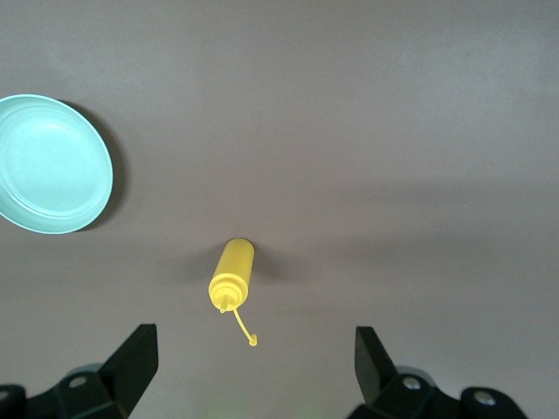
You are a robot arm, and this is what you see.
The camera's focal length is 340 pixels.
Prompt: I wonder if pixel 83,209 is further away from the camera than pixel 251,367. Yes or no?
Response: no

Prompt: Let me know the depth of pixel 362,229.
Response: 0.529m

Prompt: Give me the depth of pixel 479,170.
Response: 0.509m

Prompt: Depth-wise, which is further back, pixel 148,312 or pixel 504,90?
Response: pixel 148,312

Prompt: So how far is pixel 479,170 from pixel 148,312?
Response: 0.577m

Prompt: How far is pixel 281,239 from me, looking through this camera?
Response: 0.534m

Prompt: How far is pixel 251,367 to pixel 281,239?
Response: 0.247m

